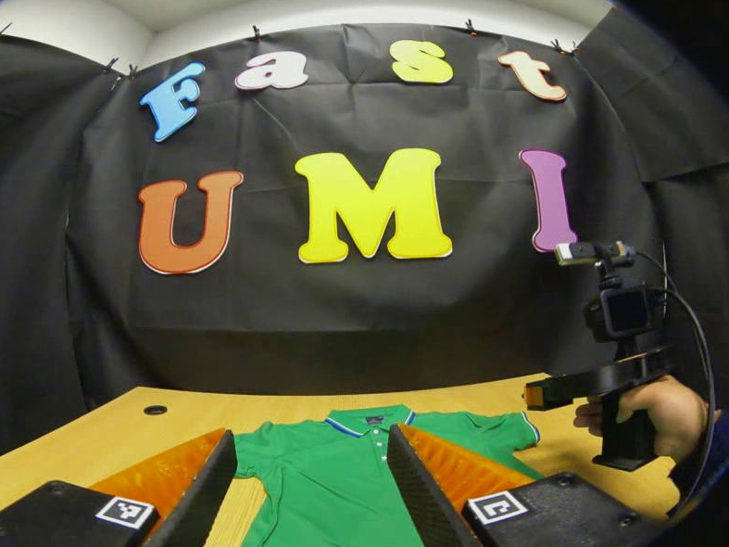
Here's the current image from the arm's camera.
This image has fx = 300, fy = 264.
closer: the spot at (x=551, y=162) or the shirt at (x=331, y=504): The shirt at (x=331, y=504).
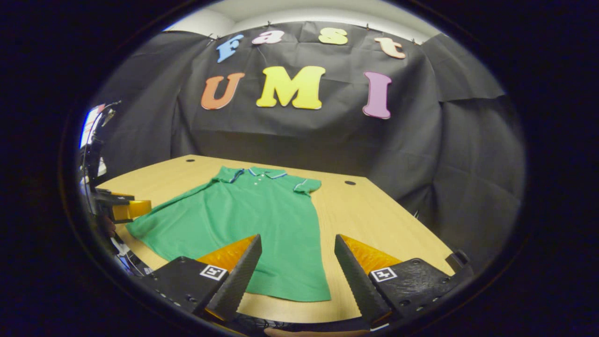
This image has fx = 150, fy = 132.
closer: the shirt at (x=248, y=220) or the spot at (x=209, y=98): The shirt at (x=248, y=220).
